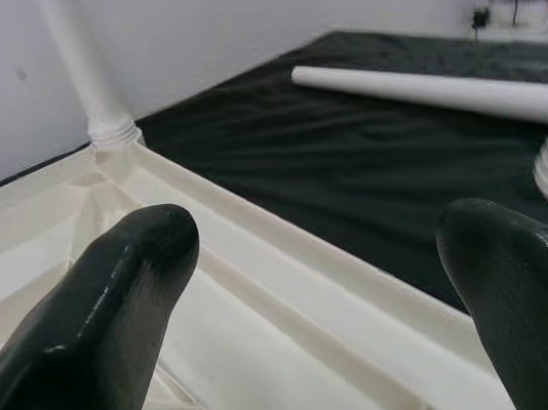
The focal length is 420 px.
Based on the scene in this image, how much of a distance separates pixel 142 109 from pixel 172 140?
0.069m

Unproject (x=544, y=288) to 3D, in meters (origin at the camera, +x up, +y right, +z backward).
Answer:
(-0.013, 0.043, -0.065)

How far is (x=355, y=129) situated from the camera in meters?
0.447

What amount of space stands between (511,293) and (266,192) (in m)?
0.308

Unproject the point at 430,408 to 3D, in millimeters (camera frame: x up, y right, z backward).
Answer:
(-92, 71, -189)

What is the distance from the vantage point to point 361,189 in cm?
35.7

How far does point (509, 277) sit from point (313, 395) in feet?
0.524

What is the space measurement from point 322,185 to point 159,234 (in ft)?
0.982

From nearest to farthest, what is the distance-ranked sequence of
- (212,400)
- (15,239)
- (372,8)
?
(212,400) < (15,239) < (372,8)

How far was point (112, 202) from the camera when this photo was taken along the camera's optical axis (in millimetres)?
385

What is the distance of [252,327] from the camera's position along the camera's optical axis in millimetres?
250

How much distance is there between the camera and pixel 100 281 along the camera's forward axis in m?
0.065

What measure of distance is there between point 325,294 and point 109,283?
0.199 meters

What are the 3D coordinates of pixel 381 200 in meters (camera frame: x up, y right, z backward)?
(0.004, 0.087, -0.338)

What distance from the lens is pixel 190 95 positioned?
0.585 m

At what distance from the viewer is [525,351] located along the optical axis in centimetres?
7.0

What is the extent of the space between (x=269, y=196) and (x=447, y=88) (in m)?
0.223

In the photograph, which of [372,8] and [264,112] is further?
[372,8]

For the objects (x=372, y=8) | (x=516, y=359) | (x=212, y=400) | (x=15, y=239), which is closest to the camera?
(x=516, y=359)

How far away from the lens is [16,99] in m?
0.430

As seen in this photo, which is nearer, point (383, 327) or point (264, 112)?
point (383, 327)

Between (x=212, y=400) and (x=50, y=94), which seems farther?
(x=50, y=94)

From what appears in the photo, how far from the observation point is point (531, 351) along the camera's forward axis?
0.227 feet
